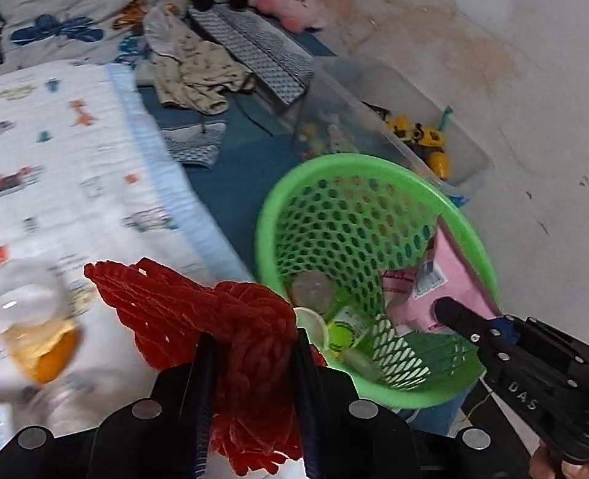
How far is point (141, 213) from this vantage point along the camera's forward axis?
30.8 centimetres

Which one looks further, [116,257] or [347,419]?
[116,257]

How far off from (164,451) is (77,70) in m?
0.48

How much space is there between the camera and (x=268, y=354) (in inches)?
4.37

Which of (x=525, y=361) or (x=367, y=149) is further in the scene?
(x=367, y=149)

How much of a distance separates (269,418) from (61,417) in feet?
0.57

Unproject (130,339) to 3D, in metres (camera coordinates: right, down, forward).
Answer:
(-0.114, 0.071, 0.242)

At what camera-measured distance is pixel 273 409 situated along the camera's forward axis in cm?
10.4

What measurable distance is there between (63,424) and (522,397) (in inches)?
10.49

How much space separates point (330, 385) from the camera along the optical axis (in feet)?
0.30

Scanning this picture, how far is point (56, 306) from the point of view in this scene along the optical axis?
0.22 metres

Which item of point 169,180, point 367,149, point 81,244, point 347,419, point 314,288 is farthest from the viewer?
point 367,149

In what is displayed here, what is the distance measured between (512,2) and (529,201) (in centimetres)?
48.5

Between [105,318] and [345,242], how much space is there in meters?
0.34

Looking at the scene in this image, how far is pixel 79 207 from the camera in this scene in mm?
286

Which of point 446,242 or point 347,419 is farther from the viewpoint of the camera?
point 446,242

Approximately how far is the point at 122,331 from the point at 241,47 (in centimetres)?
98.2

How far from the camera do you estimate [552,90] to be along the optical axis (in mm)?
678

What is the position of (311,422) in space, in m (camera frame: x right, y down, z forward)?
(0.005, 0.041, 0.078)

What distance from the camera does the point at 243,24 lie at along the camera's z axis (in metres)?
1.00

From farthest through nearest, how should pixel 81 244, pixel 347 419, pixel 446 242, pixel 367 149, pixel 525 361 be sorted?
pixel 367 149
pixel 81 244
pixel 446 242
pixel 525 361
pixel 347 419

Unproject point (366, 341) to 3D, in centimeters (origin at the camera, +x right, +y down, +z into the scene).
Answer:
(10.2, 14.1, 51.3)

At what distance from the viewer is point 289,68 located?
3.065 feet
